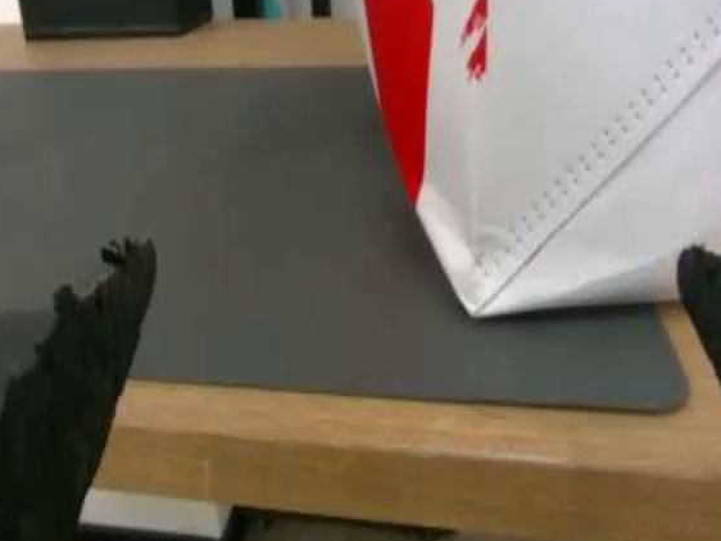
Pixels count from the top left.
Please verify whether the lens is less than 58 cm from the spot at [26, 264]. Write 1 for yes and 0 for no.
1
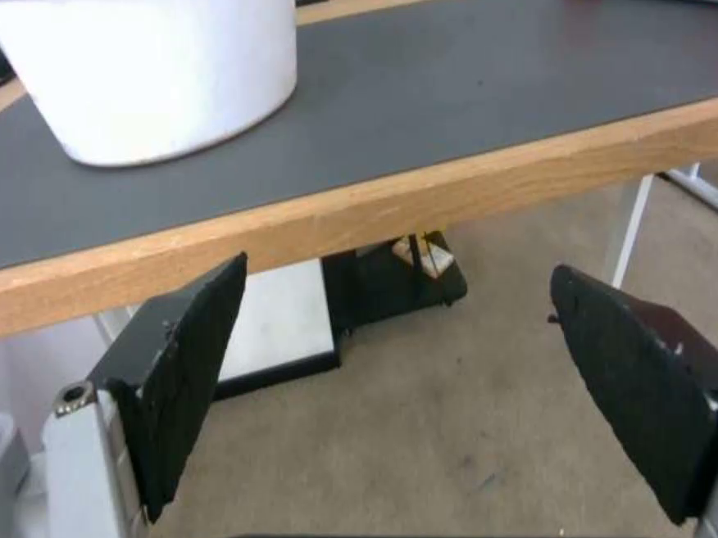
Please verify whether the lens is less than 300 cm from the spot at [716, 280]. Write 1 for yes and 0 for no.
1
